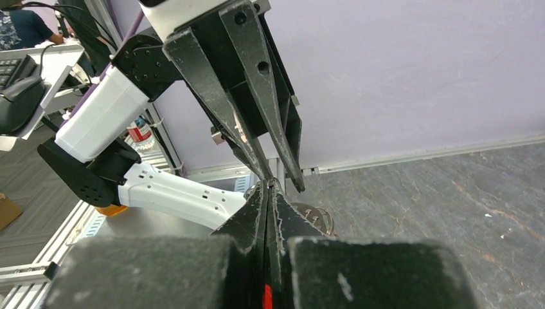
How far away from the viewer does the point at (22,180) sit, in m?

2.486 meters

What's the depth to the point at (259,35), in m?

0.173 meters

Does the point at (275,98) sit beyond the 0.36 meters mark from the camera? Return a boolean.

False

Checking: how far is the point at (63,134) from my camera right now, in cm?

36.1 centimeters

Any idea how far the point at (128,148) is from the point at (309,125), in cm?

43.0 centimeters

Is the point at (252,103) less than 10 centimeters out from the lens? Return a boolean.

False

